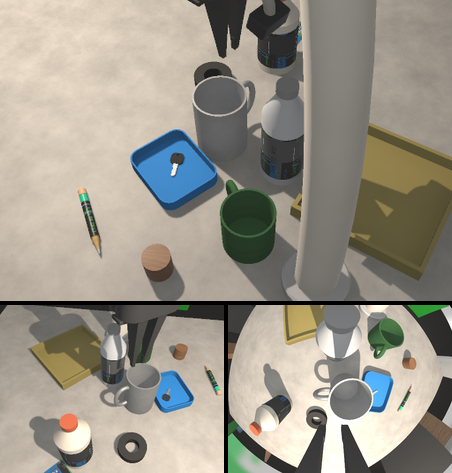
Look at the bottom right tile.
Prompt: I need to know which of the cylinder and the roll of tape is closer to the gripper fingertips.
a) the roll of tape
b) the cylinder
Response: a

